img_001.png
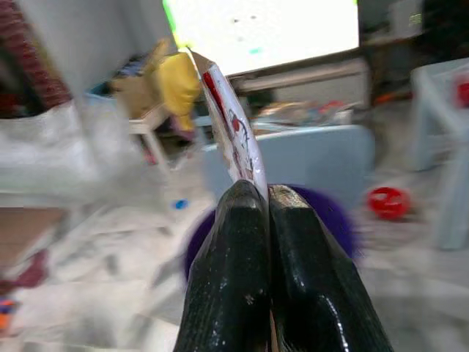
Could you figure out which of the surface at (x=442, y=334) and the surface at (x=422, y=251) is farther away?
surface at (x=422, y=251)

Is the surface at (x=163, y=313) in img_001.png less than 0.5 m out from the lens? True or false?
false

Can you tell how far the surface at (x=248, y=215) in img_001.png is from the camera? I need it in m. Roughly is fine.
0.07

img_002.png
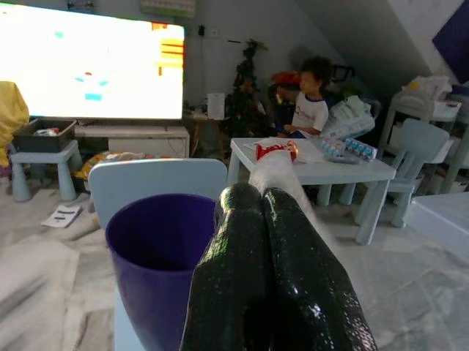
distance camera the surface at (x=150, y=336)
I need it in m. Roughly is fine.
0.59

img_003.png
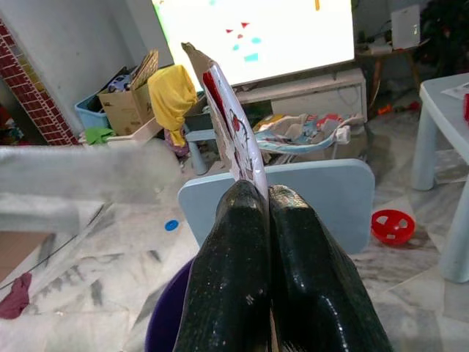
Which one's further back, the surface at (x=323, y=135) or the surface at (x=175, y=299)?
surface at (x=323, y=135)

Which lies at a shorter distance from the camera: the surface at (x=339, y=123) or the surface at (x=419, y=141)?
surface at (x=419, y=141)

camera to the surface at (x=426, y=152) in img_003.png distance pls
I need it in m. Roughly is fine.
1.14

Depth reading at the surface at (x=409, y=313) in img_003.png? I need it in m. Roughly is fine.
0.88

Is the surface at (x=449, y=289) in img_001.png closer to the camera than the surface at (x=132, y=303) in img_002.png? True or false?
false

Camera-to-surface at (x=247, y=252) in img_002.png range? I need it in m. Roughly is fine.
0.06

